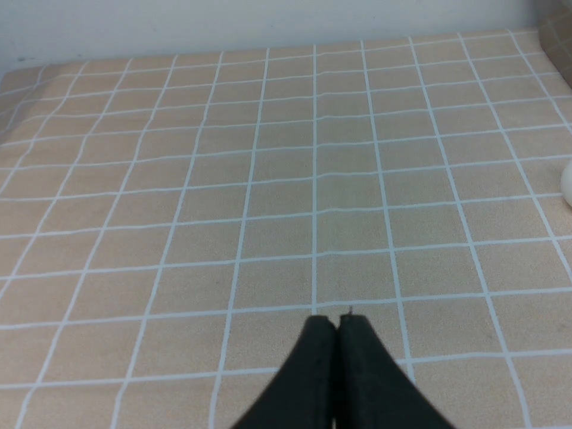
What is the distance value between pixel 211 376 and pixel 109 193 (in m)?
0.19

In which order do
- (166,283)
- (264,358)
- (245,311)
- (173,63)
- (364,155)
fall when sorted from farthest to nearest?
(173,63) > (364,155) > (166,283) > (245,311) > (264,358)

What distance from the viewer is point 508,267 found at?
303mm

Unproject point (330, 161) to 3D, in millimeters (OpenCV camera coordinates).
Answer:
(33, -40, 403)

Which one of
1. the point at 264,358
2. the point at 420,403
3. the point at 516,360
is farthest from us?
the point at 264,358

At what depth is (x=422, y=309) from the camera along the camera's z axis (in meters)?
0.29

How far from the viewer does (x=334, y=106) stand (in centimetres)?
46.1

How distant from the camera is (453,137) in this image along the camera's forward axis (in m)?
0.41

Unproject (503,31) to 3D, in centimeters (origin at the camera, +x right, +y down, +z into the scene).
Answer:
(21.6, -18.2, 52.6)

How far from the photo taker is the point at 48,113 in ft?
1.68

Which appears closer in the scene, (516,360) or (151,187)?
(516,360)

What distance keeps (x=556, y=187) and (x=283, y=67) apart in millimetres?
284

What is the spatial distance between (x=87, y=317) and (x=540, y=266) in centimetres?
26.2

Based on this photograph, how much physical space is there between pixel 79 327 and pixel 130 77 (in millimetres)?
309

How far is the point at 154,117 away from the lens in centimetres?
48.5

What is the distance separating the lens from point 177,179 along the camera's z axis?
0.41 metres

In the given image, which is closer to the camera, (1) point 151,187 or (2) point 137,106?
(1) point 151,187

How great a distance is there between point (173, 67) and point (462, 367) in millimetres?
419

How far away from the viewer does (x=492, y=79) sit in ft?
1.51

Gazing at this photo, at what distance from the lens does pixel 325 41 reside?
1.841 ft

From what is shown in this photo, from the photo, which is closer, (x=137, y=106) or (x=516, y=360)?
(x=516, y=360)

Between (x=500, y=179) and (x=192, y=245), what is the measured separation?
0.697 feet

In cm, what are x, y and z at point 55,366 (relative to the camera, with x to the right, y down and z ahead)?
(-12.2, 8.1, 29.7)
